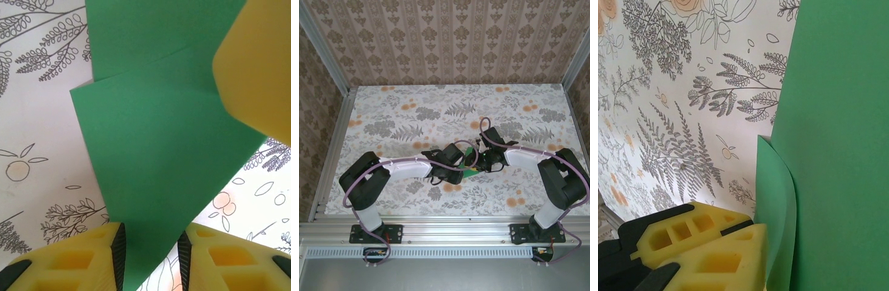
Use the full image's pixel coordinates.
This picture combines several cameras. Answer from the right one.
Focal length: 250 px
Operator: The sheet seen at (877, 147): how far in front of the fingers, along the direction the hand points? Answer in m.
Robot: 0.008m
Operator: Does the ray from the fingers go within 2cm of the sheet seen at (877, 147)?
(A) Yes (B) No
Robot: B
